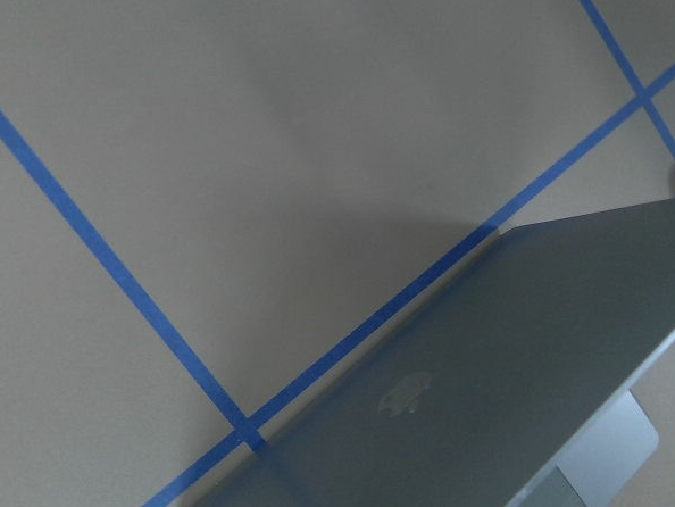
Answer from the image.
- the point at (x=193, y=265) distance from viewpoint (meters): 0.33
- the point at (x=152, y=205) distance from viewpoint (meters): 0.32
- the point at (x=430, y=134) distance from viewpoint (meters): 0.37
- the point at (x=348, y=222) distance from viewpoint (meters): 0.36
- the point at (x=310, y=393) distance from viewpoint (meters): 0.34
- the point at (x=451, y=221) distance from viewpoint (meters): 0.38
